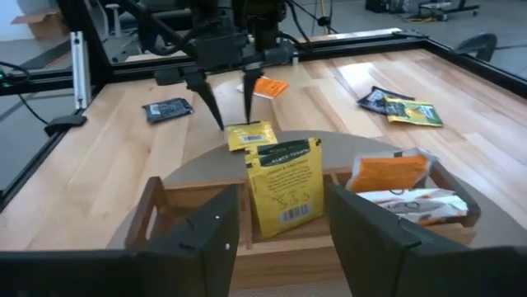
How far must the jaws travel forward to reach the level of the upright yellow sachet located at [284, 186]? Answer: About 102mm, forward only.
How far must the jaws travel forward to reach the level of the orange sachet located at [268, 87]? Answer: About 403mm, forward only.
